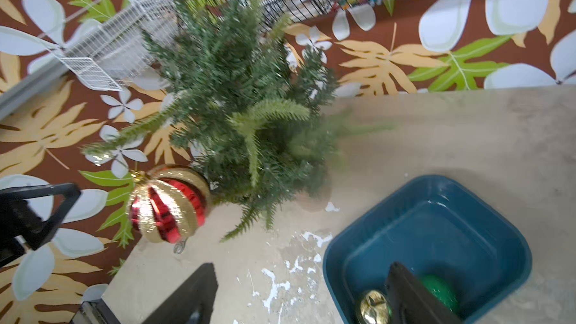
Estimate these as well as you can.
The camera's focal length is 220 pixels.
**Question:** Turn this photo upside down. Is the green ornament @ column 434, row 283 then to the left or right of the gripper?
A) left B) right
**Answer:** A

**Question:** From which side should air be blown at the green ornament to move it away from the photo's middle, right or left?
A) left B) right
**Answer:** A

